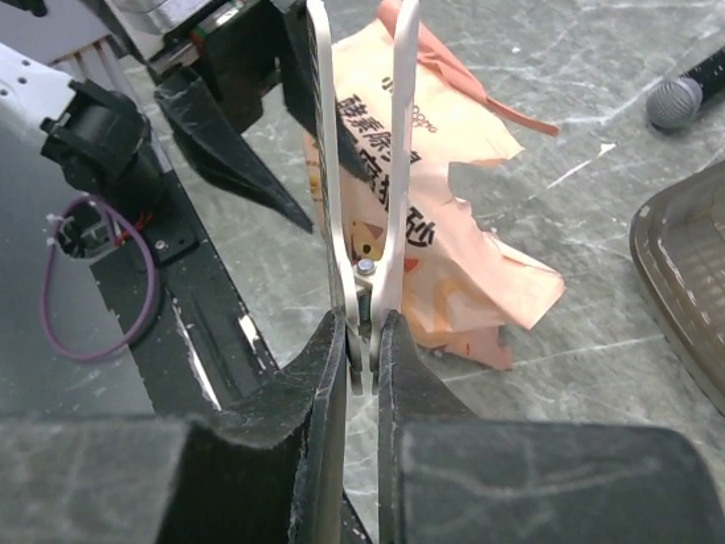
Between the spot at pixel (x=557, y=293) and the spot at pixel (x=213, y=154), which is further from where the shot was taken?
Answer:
the spot at pixel (x=557, y=293)
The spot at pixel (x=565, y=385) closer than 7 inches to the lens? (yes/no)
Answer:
no
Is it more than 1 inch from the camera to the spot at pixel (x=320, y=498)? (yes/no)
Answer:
yes
